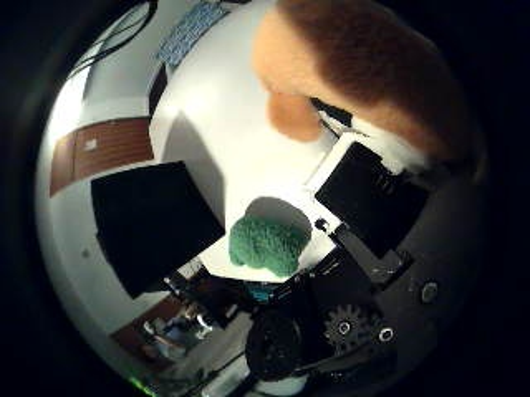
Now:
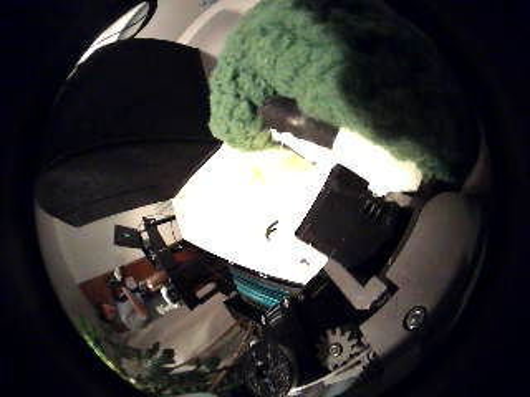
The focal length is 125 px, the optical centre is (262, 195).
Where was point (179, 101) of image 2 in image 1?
[201, 224]
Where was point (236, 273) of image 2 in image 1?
[249, 285]
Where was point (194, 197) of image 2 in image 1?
[215, 251]
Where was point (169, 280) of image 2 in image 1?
[202, 307]
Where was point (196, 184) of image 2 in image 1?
[215, 246]
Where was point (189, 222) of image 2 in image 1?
[214, 263]
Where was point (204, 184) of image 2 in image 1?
[220, 246]
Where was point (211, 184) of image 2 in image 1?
[224, 247]
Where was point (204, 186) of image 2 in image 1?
[220, 247]
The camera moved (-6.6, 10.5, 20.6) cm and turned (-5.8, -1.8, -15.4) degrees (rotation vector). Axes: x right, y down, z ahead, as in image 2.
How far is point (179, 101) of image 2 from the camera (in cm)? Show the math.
Match in image 1: (201, 224)
Lens distortion: too large to triangulate
Depth ≈ 9.9 cm
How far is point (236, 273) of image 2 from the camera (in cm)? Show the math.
Match in image 1: (249, 285)
Lens distortion: too large to triangulate
Depth ≈ 29.6 cm
